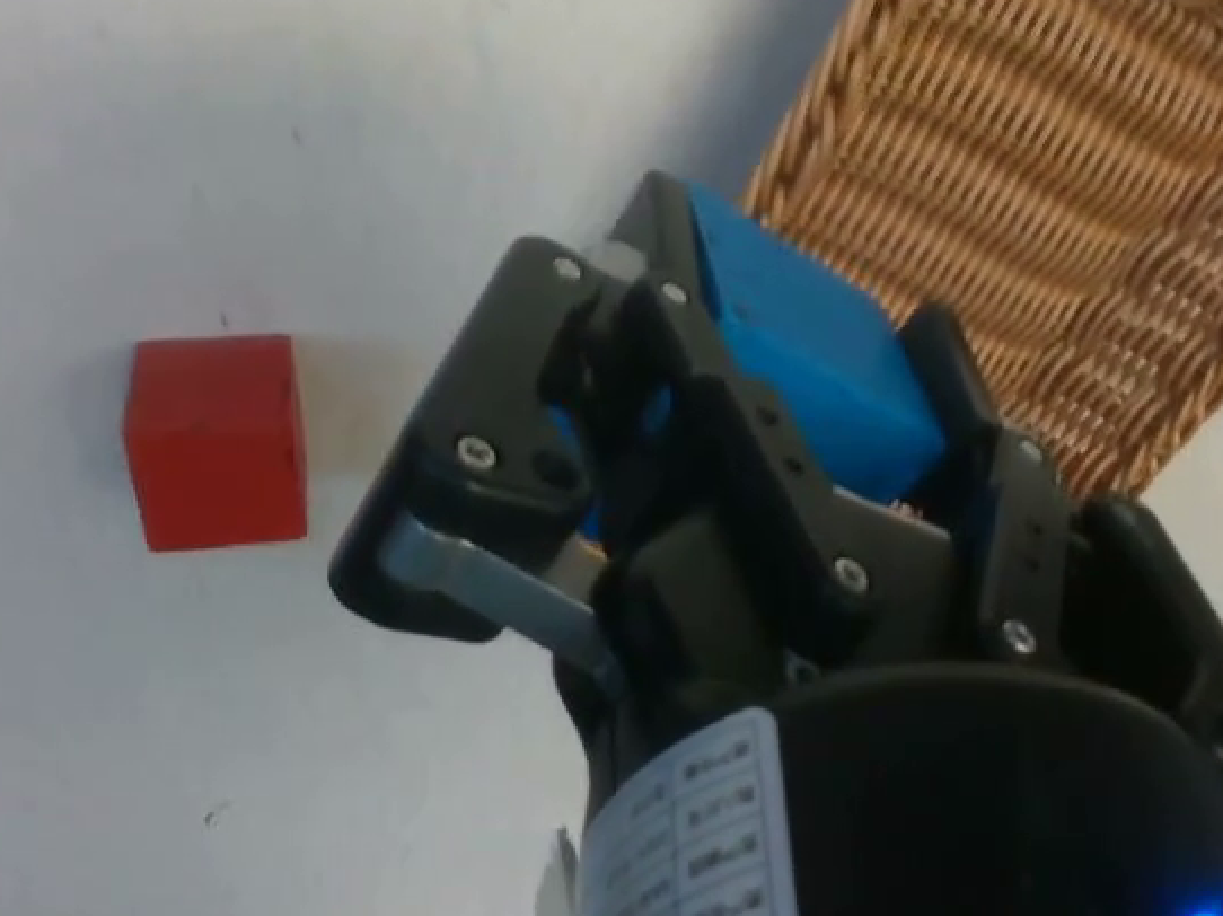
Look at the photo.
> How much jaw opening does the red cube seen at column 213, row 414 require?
5.0 centimeters.
